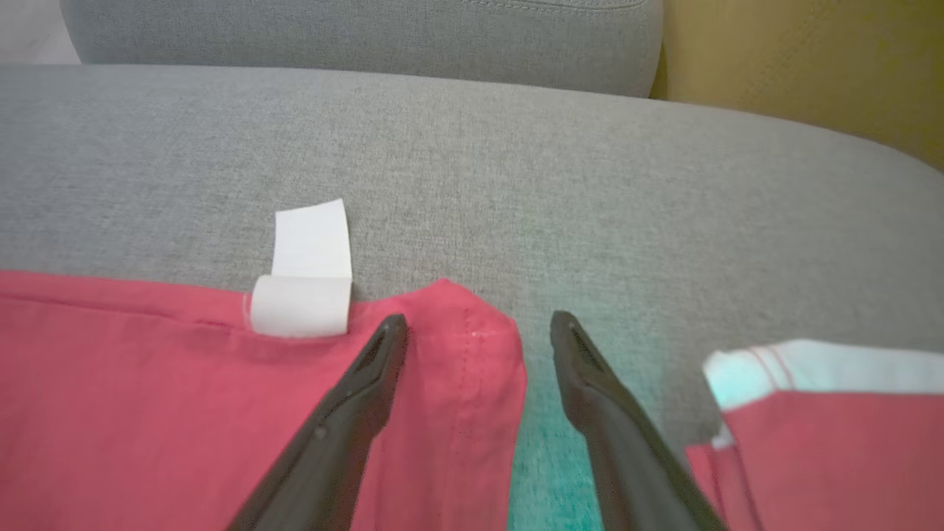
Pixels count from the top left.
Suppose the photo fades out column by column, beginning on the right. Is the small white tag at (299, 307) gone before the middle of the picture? no
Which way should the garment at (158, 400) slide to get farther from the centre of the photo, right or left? left
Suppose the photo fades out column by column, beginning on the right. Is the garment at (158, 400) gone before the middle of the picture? no
